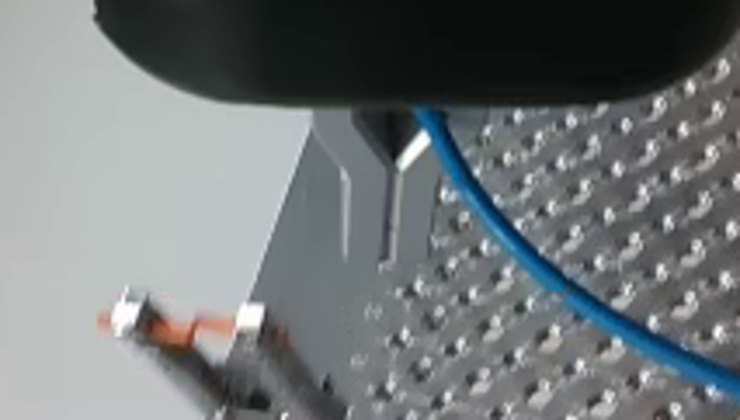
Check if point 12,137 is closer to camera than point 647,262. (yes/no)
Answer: No
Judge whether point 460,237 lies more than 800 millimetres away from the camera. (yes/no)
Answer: No
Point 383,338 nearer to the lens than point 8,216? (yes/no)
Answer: Yes
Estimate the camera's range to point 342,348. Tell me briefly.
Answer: The distance between the lens and point 342,348 is 376 millimetres.
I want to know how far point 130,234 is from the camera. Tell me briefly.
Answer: The distance between the lens and point 130,234 is 1216 millimetres.
